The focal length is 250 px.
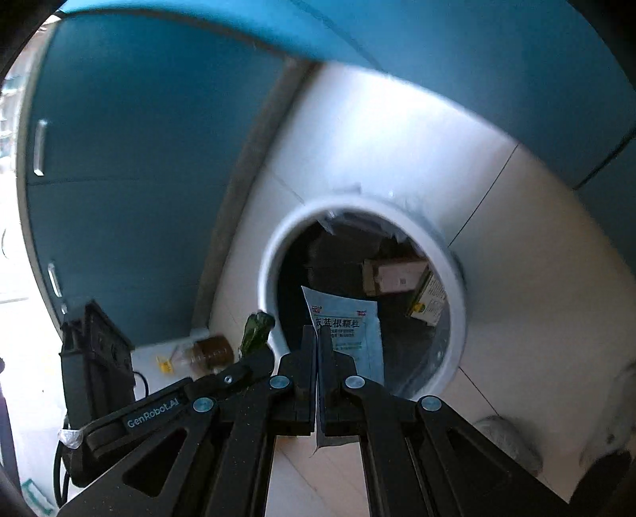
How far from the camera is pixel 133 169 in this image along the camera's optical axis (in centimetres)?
41.4

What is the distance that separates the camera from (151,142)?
1.324ft

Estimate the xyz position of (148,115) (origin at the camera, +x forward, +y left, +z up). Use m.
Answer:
(0.355, 0.367, 0.334)

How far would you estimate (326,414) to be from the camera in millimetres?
65

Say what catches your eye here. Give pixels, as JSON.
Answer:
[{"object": "white medicine sachet", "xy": [350, 334]}, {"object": "brown jar", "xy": [211, 350]}]

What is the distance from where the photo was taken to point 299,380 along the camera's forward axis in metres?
0.08

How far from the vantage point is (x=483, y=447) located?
0.130ft

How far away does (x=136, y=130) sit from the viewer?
14.11 inches

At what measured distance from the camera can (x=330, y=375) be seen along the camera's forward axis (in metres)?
0.08

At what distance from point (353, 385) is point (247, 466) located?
44 millimetres

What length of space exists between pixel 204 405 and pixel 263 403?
0.062 ft

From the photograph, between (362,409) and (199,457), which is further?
(362,409)

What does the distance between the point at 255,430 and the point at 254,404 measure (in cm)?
1.2

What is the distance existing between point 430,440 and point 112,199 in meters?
0.68

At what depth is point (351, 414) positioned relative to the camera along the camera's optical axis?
6.5 cm

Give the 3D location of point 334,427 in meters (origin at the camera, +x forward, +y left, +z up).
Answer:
(0.062, -0.005, -0.047)
